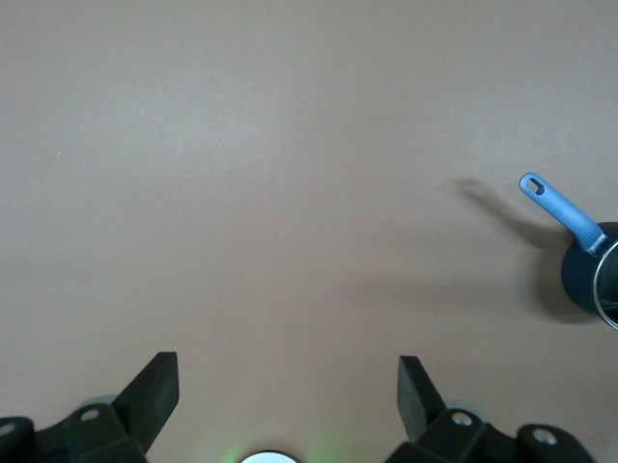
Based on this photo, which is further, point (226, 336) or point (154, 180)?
point (226, 336)

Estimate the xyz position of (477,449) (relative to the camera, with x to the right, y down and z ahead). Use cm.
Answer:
(4.2, 5.5, 9.5)

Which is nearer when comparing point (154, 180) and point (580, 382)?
point (154, 180)

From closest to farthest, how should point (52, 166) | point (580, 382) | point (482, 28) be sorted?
point (482, 28), point (52, 166), point (580, 382)

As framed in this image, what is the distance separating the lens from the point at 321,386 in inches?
26.63

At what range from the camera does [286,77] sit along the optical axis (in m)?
0.593

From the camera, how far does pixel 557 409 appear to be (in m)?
0.673

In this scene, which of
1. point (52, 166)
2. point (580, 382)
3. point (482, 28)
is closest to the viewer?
point (482, 28)

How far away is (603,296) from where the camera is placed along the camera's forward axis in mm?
589

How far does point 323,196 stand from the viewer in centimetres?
62.2

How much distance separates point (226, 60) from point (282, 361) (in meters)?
0.517

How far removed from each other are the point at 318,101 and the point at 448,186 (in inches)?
9.99

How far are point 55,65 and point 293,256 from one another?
493 mm

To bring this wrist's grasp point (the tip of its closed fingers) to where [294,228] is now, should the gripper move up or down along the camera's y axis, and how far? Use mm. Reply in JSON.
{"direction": "up", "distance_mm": 75}

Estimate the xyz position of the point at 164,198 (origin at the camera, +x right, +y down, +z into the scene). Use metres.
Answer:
(-0.248, -0.063, 0.629)

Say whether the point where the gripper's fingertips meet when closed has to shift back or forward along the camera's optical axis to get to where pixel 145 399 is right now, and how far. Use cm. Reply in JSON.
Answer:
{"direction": "back", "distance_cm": 4.4}

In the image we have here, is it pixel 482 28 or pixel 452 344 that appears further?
pixel 452 344

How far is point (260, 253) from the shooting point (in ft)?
2.099

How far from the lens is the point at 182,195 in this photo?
2.057ft

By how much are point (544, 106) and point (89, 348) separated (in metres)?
0.882

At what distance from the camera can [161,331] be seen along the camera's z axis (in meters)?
0.667

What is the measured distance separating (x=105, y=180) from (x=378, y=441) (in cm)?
67.2

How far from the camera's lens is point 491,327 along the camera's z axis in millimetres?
652

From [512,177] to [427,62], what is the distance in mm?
233

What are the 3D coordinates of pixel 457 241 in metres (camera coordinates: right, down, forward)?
(0.245, 0.010, 0.629)

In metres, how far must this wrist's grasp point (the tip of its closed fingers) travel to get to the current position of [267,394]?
0.569

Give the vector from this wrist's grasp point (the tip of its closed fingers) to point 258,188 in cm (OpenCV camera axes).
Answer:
(-7.9, -14.0, 45.8)
